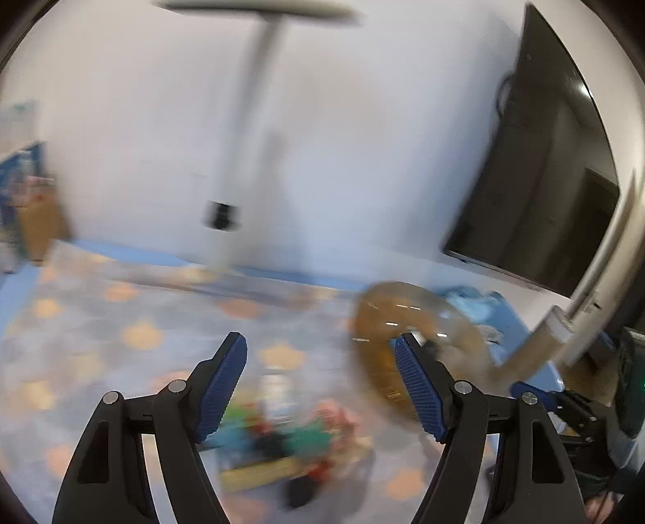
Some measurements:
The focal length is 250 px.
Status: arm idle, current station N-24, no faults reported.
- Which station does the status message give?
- Station N-24
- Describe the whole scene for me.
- A table covered with a grey cloth patterned with orange and yellow shapes stands against a white wall, with a blurry pile of small colourful items and a round amber see-through object on it. A dark flat screen is mounted on the wall at the right, and a white pole with a wide top stands near the back. Black gripper jaws with blue ridged pads reach in from the bottom.
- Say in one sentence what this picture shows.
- Black gripper jaws with blue pads are held in front of a table with a patterned cloth and a pile of colourful items, with a dark screen on the wall behind.
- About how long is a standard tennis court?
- About 24 metres (78 feet)
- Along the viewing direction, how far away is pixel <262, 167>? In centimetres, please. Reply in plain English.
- Around 35.1 centimetres.
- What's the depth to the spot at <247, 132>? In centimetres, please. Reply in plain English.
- The spot at <247, 132> sits about 31.5 centimetres away.
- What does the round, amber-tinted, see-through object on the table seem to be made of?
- It seems to be made of tinted glass or clear plastic.
